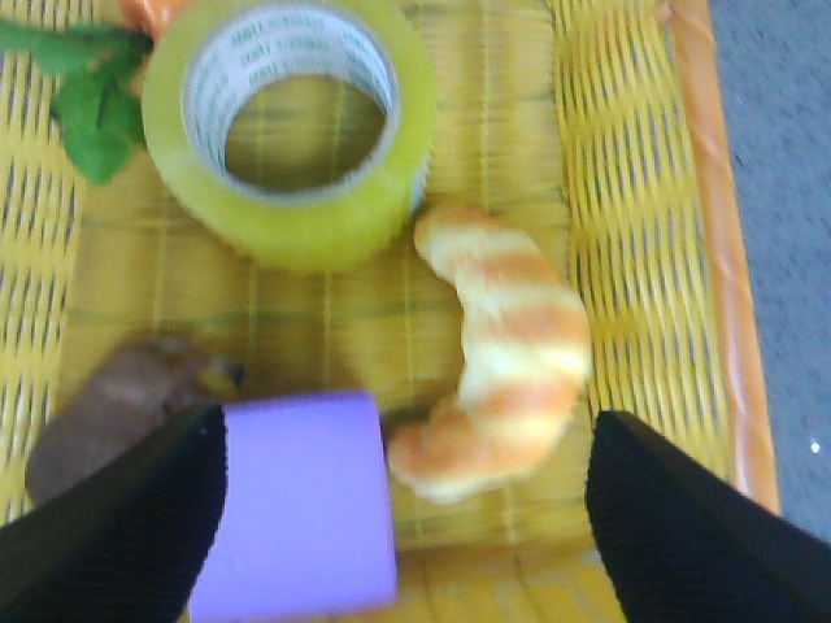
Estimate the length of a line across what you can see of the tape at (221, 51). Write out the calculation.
Physical size ~ 10.5 cm
Edges: (147, 135), (431, 135)
Apparent size = 431 - 147 = 284 px
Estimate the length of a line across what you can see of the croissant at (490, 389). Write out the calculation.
Physical size ~ 10.2 cm
Edges: (478, 491), (511, 228)
Apparent size = sqrt((511 - 478)**2 + (491 - 228)**2) = 265 px
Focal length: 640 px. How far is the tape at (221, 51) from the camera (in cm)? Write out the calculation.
Distance = focal length * physical size / apparent size = 640 * 10.5 / 284 = 23.7 cm
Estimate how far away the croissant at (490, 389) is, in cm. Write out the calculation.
Distance = focal length * physical size / apparent size = 640 * 10.2 / 265 = 24.6 cm
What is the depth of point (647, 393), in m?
0.240
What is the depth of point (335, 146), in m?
0.289
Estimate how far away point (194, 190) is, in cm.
23.5
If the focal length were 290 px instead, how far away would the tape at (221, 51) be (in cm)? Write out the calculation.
Distance = focal length * physical size / apparent size = 290 * 10.5 / 284 = 10.7 cm
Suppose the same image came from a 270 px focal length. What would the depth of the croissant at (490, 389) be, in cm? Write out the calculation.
Distance = focal length * physical size / apparent size = 270 * 10.2 / 265 = 10.4 cm
